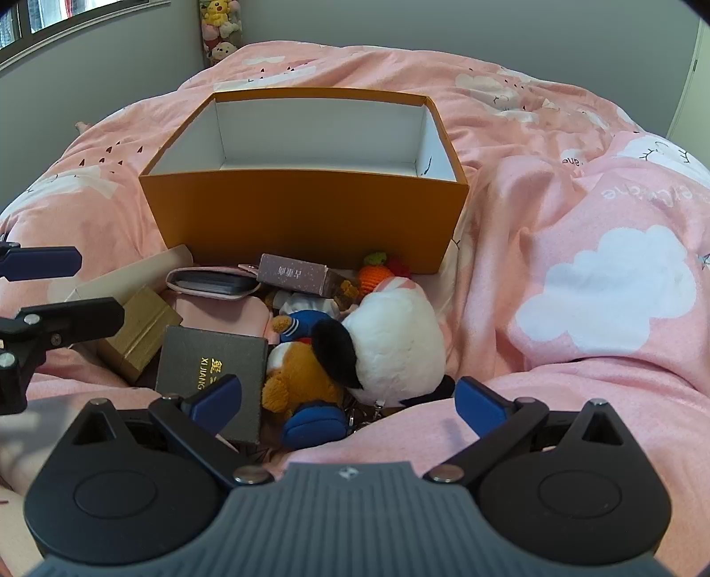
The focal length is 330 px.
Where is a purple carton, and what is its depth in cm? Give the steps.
Position in the image: (292, 272)
Opposite edges: (258, 268), (340, 285)
Apparent span = √((340 − 258)² + (285 − 268)²) = 84 px
Real span ≈ 6.9 cm
Depth = focal length × real span ÷ apparent span = 330 × 6.9 ÷ 84 = 27.1 cm
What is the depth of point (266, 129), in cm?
41.8
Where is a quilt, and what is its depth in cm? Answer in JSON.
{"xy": [577, 266], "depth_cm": 22.9}
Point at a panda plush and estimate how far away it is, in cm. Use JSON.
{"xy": [395, 341], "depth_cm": 21.2}
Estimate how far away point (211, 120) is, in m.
0.381
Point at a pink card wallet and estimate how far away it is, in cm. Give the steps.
Position in the image: (212, 284)
Opposite edges: (211, 298), (215, 266)
Apparent span = √((215 − 211)² + (298 − 266)²) = 32 px
Real span ≈ 2.5 cm
Depth = focal length × real span ÷ apparent span = 330 × 2.5 ÷ 32 = 25.8 cm
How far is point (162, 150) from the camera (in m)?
0.285
